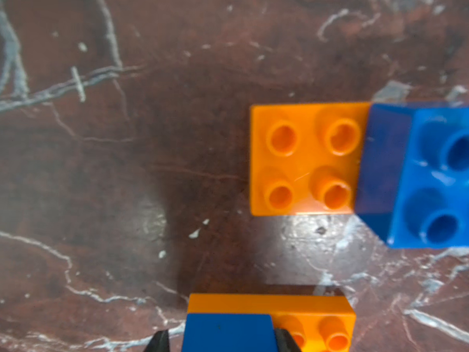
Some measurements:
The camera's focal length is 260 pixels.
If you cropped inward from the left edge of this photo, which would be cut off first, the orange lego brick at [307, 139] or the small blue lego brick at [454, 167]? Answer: the orange lego brick
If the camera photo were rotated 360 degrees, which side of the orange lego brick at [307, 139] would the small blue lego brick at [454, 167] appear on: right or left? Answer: right
